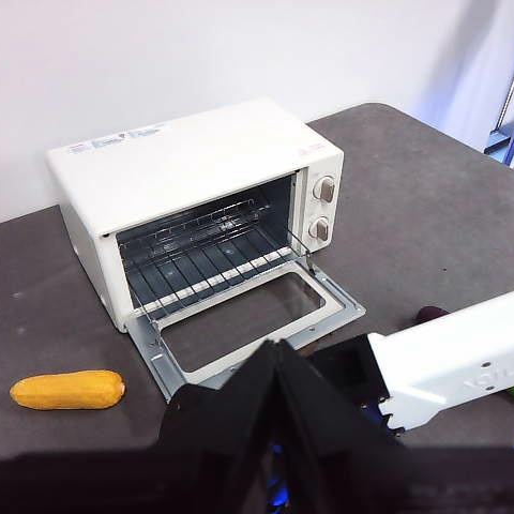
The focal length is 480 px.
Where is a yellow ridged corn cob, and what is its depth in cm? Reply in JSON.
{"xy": [93, 388], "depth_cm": 57.9}
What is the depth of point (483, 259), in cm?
81.8
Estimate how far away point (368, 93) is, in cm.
123.8
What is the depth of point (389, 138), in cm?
110.8
